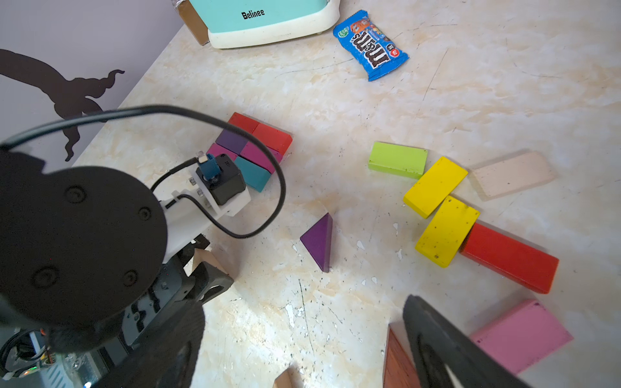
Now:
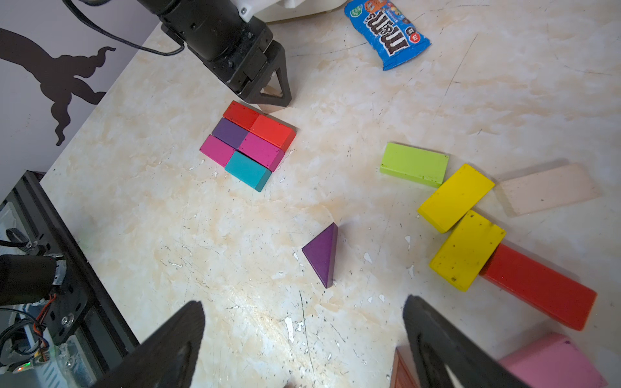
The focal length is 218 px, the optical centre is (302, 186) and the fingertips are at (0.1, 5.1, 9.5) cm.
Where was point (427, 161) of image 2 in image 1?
[409, 156]
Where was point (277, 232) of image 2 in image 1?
[276, 227]
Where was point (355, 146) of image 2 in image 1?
[346, 147]
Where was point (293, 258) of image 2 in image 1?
[292, 250]
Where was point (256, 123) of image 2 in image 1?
[256, 131]
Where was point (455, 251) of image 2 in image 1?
[436, 231]
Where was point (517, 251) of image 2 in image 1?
[491, 229]
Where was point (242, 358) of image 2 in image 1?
[246, 346]
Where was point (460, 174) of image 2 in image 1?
[438, 165]
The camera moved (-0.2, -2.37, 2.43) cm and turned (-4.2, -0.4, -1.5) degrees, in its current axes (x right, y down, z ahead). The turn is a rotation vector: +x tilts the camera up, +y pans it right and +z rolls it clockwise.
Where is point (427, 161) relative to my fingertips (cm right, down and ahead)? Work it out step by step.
Same point in image 1: (409, 156)
Lens distortion: small
Without the rotation = (409, 156) rotated by (4.2, 0.4, 1.5) degrees = (413, 142)
Disparity in y = 142 - 161 = -19 px
Pixels from centre = 142 - 186 = -44 px
Depth = (focal length * move down - pixels from centre * move ahead) / disparity = (218 * (-2.37) - (-44) * 2.43) / (-19) = (-516.66 - (-106.92)) / (-19) = -409.74 / (-19) = 21.6 cm
Right of the camera: about 12.4 cm
Down from the camera: about -2.3 cm
From the fingertips = (right, down, depth) - fingertips = (12.4, -2.3, 21.6) - (0.1, 5.1, 9.5) = (12.3, -7.4, 12.1) cm
Is that point where the fingertips would close? no
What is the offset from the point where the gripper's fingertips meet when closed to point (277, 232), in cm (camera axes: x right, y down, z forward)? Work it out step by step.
Same point in image 1: (276, 227)
Lens distortion: small
Without the rotation = (276, 227) rotated by (4.2, 0.4, 1.5) degrees = (277, 210)
Disparity in y = 210 - 232 = -22 px
Pixels from centre = 210 - 186 = 24 px
Depth = (focal length * move down - pixels from centre * move ahead) / disparity = (218 * (-2.37) - 24 * 2.43) / (-22) = (-516.66 - 58.32) / (-22) = -574.98 / (-22) = 26.1 cm
Right of the camera: about -3.1 cm
Down from the camera: about 5.1 cm
From the fingertips = (right, down, depth) - fingertips = (-3.1, 5.1, 26.1) - (0.1, 5.1, 9.5) = (-3.2, 0.0, 16.6) cm
Is that point where the fingertips would close? no
